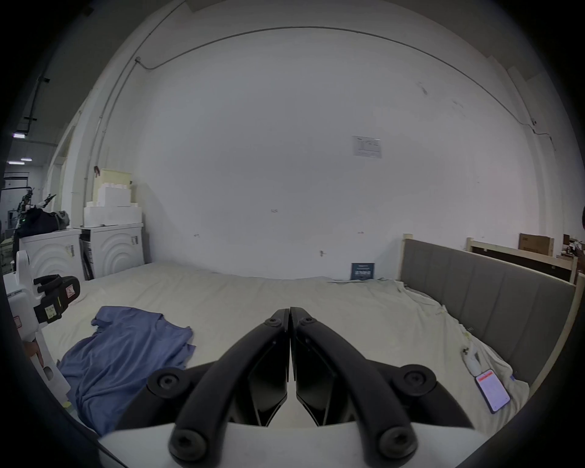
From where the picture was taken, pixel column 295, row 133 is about 113 cm away.
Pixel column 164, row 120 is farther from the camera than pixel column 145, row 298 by 57 cm.
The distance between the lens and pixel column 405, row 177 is 109 cm.
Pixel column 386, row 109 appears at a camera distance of 105 cm.
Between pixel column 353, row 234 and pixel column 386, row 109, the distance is 109 cm.
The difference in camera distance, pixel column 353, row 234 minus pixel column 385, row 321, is 58 cm.
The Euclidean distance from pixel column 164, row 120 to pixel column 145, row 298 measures 168 cm.
